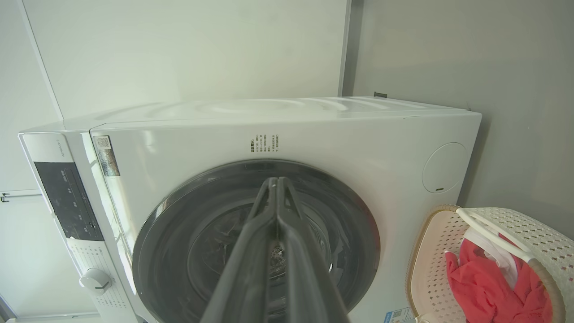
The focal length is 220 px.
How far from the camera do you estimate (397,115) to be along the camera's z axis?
0.413 metres

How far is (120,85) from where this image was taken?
83.8 cm

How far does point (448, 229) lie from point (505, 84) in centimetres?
30.7

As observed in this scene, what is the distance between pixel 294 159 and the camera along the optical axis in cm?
40.2

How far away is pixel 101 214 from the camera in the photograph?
0.409 metres

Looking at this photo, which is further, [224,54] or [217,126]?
[224,54]

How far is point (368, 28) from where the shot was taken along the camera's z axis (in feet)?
2.946

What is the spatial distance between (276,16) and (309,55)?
0.195 metres

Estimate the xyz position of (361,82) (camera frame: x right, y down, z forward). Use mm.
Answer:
(337, -435, 997)

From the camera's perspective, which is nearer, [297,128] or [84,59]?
[297,128]

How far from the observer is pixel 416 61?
647 millimetres

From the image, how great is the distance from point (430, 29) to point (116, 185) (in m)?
0.836

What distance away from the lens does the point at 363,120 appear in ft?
1.308

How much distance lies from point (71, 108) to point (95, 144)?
76.5 cm

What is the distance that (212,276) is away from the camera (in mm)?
506

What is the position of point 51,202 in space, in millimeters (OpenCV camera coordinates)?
(-456, 48, 402)

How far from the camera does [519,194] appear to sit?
0.398 meters

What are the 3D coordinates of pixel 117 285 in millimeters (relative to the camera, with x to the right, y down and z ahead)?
(-378, 238, 474)

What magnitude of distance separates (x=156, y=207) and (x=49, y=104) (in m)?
0.863

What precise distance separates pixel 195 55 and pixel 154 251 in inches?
30.57

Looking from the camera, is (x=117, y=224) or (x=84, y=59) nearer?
(x=117, y=224)
